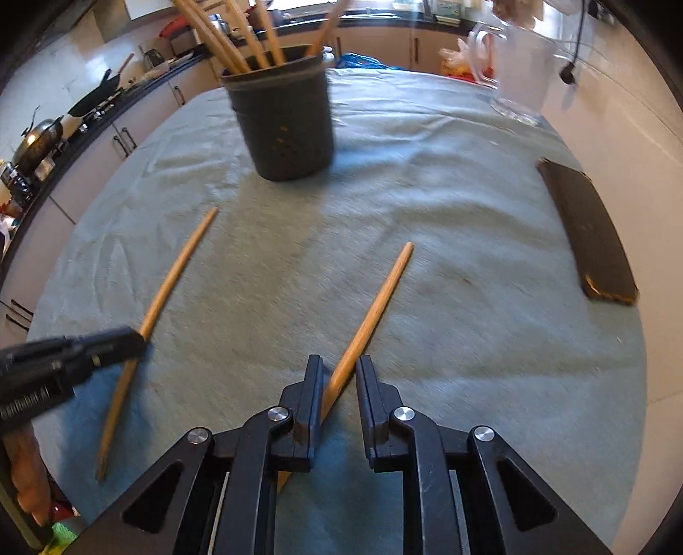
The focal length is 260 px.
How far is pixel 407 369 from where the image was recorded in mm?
126

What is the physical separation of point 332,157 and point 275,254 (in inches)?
4.10

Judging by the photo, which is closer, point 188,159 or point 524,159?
point 524,159

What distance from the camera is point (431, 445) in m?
0.061

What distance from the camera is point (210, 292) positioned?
159 mm

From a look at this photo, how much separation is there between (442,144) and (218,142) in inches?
9.97

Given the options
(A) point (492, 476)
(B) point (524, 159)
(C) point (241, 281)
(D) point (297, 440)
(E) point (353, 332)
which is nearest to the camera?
(A) point (492, 476)

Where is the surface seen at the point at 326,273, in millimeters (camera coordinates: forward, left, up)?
(155, 6, 13)

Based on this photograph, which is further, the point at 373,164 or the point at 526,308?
the point at 373,164

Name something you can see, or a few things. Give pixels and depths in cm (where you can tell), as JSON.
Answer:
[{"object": "flat black phone", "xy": [591, 232]}, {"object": "black wok", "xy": [100, 92]}, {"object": "clear glass pitcher", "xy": [518, 64]}, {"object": "black holder", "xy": [283, 124], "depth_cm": 15.1}, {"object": "crumpled blue plastic bag", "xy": [363, 59]}]

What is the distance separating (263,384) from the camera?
0.129 metres

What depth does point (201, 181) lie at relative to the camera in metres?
0.219

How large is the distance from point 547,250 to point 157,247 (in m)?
0.315

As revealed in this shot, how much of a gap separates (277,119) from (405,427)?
0.187 metres

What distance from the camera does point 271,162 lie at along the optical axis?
18.3cm

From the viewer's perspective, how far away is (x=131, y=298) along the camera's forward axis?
166 mm

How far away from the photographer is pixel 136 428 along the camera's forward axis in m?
0.119

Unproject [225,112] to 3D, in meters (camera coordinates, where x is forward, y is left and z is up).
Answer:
(0.307, 0.172, 0.285)
